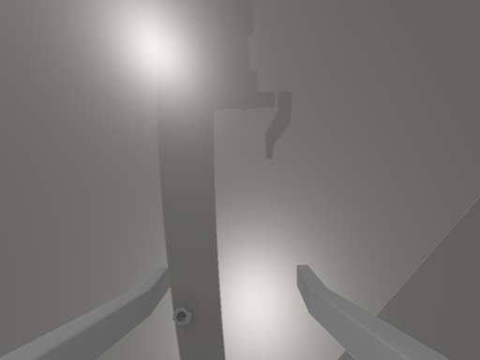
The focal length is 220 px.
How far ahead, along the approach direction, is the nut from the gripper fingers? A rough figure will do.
Approximately 13 centimetres.
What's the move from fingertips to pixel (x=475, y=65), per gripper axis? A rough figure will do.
28 centimetres right, 19 centimetres up and 16 centimetres forward to get there.
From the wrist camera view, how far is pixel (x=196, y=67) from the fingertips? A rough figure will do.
roughly 25 centimetres
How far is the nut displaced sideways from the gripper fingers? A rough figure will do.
7 centimetres left to line up with the nut.
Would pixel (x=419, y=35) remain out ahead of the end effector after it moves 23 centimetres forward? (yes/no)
No
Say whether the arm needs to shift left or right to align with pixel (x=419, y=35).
Right, no doubt.
